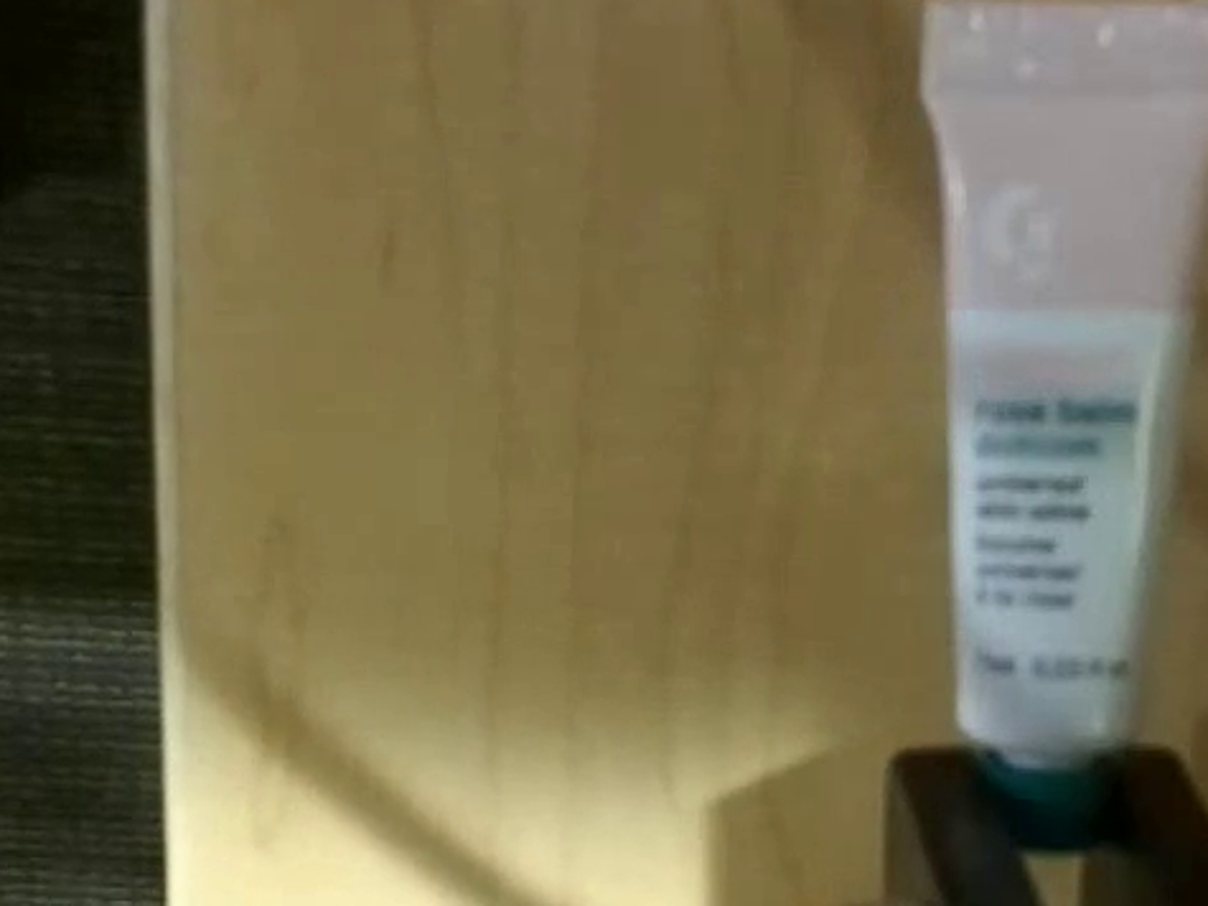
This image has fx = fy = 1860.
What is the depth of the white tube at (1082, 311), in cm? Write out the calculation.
Physical size ≈ 6.0 cm
Endpoints: (1082, 3), (1082, 757)
Apparent size = 757 − 3 = 754 px
Depth = focal length × physical size ÷ apparent size = 1860 × 6.0 ÷ 754 = 14.8 cm
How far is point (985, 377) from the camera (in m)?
0.14
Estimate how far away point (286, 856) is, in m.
0.20
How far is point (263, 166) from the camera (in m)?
0.18
